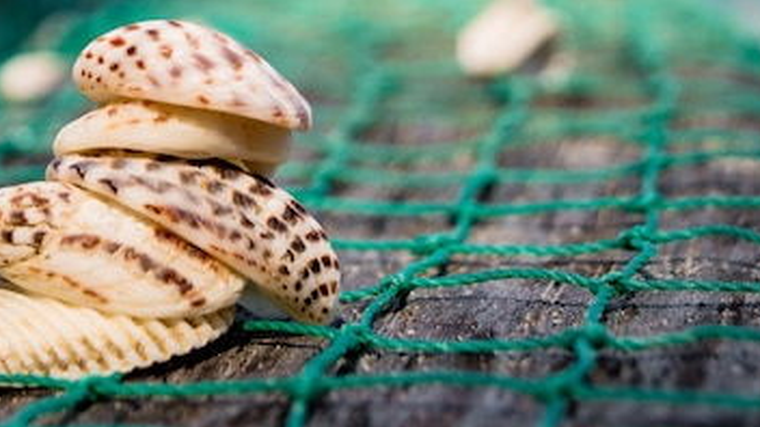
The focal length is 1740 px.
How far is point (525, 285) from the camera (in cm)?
29.2
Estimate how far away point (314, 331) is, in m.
0.28
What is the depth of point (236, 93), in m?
0.27
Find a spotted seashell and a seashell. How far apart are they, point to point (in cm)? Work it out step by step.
Spotted seashell: pixel (223, 221), depth: about 26.5 cm
Seashell: pixel (93, 253), depth: about 26.1 cm
Difference in the image plane: about 2.0 cm
Depth difference = 26.5 - 26.1 = 0.4 cm
Total distance = sqrt(difference in the image plane^2 + depth difference^2) = sqrt(2.0^2 + 0.4^2) = 2.0 cm
